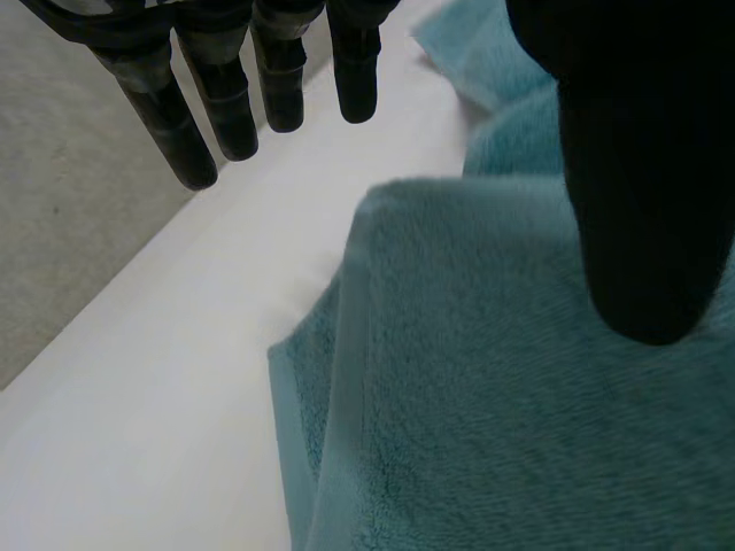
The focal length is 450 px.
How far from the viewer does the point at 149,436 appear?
343mm

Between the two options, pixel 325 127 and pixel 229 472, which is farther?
pixel 325 127

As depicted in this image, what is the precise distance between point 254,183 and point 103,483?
348 millimetres

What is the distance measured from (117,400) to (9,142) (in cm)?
32.7

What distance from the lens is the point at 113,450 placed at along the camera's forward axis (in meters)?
0.351

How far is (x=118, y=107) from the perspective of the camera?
543 mm

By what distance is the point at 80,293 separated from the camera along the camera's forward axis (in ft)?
1.847

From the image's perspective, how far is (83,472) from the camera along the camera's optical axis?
1.149ft

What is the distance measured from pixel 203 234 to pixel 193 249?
0.022 meters

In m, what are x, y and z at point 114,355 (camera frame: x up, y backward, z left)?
(-0.076, -0.449, 0.255)

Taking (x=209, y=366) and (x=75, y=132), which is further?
(x=75, y=132)

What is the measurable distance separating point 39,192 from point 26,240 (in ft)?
0.192

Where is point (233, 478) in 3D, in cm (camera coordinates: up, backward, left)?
(-12.5, -28.2, 8.5)

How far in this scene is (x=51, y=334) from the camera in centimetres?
55.3

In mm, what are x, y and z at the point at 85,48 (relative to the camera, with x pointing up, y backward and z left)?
(265, -512, 324)

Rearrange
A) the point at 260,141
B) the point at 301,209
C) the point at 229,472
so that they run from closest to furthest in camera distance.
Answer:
the point at 229,472 < the point at 301,209 < the point at 260,141

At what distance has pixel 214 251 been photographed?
1.596 ft

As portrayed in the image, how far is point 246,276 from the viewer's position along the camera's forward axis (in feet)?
1.396

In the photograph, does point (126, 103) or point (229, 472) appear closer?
point (229, 472)

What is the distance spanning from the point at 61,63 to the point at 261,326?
40.6 cm

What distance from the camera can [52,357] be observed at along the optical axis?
51.6 centimetres

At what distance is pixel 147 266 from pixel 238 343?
253 mm

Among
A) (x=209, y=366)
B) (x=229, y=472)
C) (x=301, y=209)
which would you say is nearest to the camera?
(x=229, y=472)
